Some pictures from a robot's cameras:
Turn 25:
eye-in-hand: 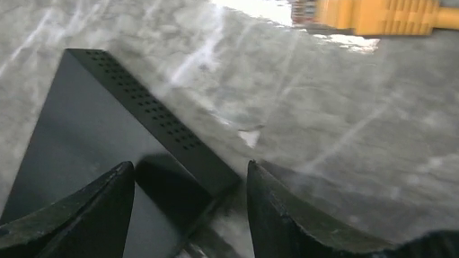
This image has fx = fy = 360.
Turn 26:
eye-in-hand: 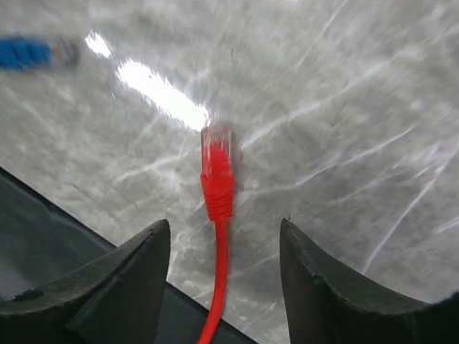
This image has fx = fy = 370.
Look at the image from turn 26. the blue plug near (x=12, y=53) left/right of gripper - Left
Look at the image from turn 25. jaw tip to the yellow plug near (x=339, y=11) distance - 8.3 cm
